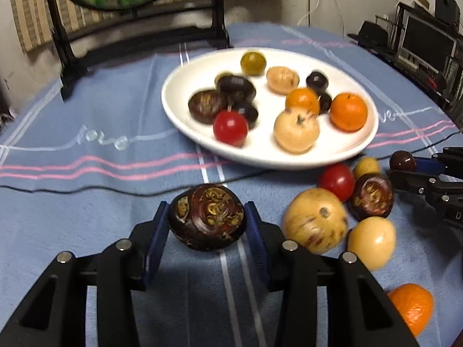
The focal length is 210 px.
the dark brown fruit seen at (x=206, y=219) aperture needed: 4 cm
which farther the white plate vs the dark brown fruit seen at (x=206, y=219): The white plate
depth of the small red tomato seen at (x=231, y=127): 17 cm
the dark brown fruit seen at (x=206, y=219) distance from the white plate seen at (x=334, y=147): 15 cm
